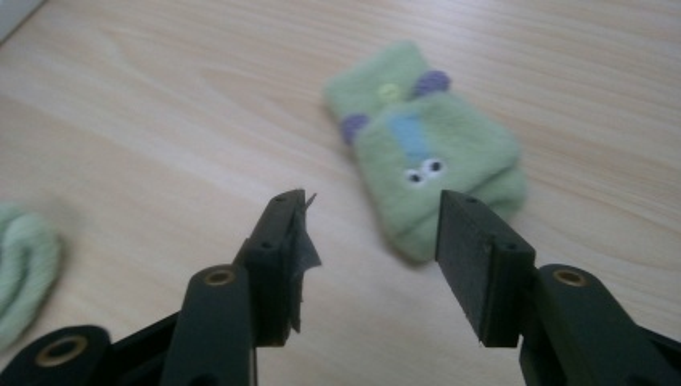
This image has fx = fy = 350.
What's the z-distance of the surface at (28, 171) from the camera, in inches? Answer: In camera coordinates, the surface at (28, 171) has a depth of 7.9 in.
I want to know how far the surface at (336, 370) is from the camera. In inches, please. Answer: Relative to the camera, the surface at (336, 370) sits at a depth of 5.9 in.
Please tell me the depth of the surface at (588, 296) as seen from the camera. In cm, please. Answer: The depth of the surface at (588, 296) is 6.2 cm.
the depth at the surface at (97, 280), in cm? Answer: The camera sees the surface at (97, 280) at a depth of 17.3 cm.
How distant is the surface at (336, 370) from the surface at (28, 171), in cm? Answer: The real-world distance between the surface at (28, 171) and the surface at (336, 370) is approximately 20.6 cm.
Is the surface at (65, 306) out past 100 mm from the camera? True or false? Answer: True.
